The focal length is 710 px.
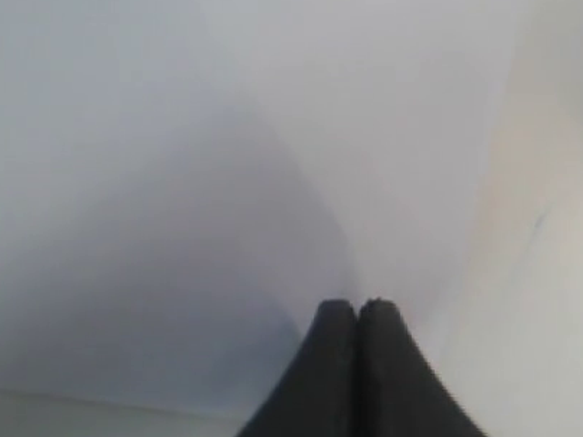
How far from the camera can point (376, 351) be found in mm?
97

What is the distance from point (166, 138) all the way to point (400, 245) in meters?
0.05

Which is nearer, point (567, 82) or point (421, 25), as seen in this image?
point (421, 25)

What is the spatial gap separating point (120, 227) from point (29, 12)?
3.1 cm

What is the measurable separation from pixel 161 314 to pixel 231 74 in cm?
3.8

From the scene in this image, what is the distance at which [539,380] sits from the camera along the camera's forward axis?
16.5cm

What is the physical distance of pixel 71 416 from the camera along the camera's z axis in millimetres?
101

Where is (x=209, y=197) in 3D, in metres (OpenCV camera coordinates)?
(-0.013, -0.003, 0.110)

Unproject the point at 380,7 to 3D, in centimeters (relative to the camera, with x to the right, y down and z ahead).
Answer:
(1.7, -3.9, 12.9)

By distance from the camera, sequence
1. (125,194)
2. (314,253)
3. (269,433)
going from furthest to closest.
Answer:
(314,253)
(125,194)
(269,433)

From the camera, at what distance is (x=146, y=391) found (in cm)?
10.7

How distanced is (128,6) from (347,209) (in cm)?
5.1

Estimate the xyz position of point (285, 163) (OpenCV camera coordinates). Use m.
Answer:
(-0.001, -0.009, 0.118)

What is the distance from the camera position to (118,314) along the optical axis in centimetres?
10.3

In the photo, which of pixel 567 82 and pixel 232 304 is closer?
pixel 232 304

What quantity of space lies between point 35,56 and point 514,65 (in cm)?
10.2

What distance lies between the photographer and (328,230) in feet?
0.41

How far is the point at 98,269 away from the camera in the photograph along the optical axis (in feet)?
0.33

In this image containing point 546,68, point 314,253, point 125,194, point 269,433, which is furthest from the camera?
point 546,68

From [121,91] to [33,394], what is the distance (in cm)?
4.2

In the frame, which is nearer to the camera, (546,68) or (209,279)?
(209,279)

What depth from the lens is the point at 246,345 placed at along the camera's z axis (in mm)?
116

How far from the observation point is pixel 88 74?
99 mm
